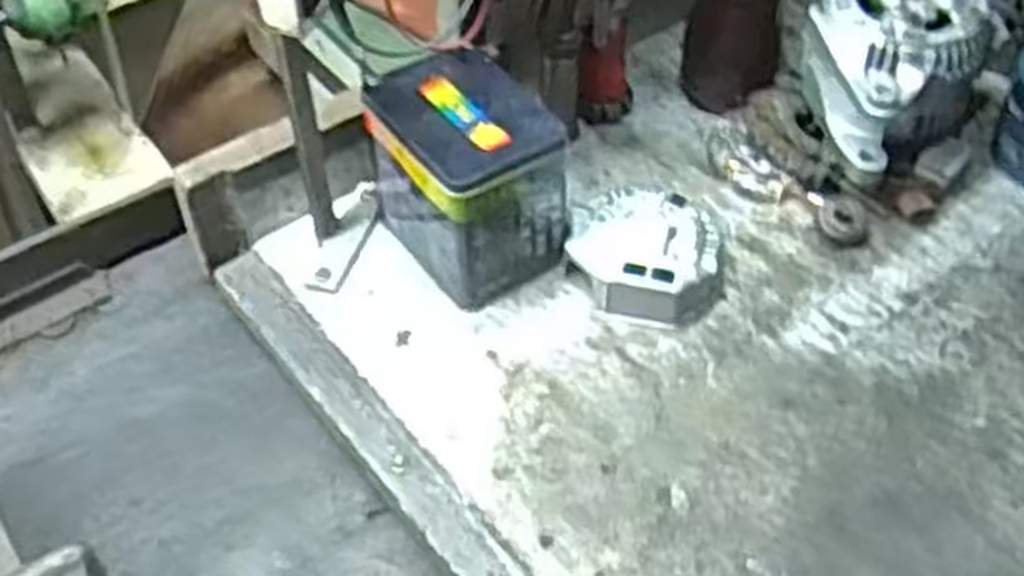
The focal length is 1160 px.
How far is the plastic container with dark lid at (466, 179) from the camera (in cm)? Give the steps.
Edge pixels: (468, 48), (468, 310)
Real size ≈ 18.3 cm
Apparent size = 310 - 48 = 262 px
Distance from the camera = focal length · real size / apparent size = 1160 · 18.3 / 262 = 81.0 cm
